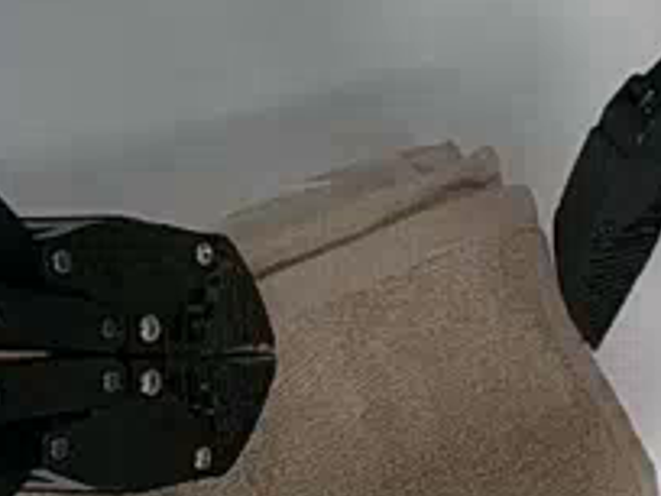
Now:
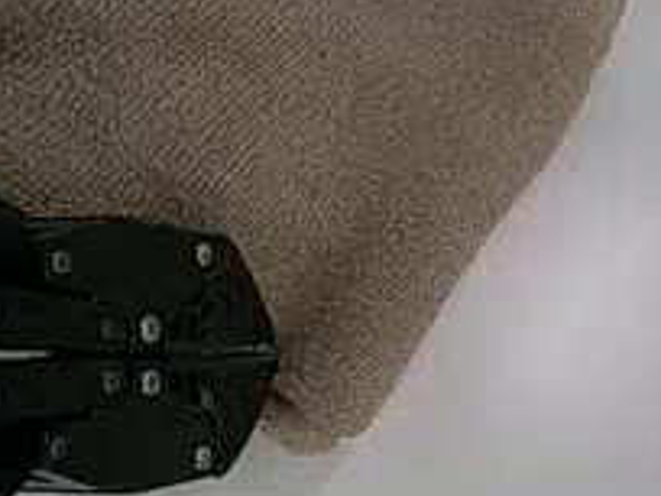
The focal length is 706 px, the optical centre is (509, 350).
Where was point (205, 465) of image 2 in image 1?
on the gripper
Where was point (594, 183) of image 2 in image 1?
out of view
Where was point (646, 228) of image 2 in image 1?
out of view
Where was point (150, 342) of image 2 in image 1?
on the gripper
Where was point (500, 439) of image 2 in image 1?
out of view
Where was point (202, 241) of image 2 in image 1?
on the gripper
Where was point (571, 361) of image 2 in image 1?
out of view
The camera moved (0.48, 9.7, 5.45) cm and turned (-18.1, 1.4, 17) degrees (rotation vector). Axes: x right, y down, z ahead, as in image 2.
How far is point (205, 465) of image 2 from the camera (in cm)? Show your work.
In image 1: it moves with the camera, so can't triangulate
Depth by eye ≈ 17.4 cm
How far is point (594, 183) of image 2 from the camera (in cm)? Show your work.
In image 1: out of view, so can't triangulate
Depth by eye ≈ 31.3 cm
